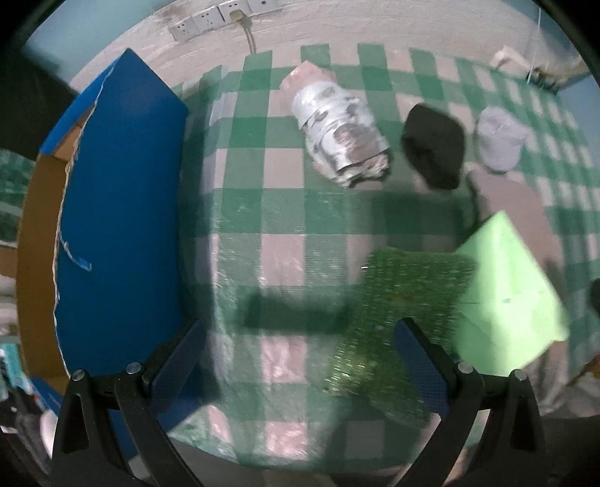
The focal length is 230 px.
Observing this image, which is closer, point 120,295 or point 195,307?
point 120,295

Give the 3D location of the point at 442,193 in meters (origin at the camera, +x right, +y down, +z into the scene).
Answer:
(0.115, -0.047, 0.153)

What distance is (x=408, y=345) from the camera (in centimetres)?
9.1

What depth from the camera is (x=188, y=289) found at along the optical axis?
16.7 centimetres

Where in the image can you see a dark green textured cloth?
(412, 287)

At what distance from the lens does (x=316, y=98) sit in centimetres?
14.2

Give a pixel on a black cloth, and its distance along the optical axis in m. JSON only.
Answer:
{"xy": [435, 146], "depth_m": 0.132}

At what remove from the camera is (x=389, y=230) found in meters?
0.15

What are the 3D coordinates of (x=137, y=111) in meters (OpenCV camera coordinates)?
(-0.135, -0.118, 0.130)

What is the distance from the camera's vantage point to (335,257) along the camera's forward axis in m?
0.15

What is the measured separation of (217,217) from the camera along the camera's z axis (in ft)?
0.52

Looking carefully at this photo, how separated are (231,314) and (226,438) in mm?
121

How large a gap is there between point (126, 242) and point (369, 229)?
0.553 feet

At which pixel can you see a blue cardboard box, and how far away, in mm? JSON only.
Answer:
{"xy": [120, 209], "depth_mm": 118}

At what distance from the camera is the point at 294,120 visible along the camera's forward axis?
0.573ft

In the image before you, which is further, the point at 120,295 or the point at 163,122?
the point at 163,122

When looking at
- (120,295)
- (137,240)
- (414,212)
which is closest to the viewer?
(120,295)

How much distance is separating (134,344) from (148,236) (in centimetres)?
7.9

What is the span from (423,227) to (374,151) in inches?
2.58

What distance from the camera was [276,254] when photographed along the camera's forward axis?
15.6 cm
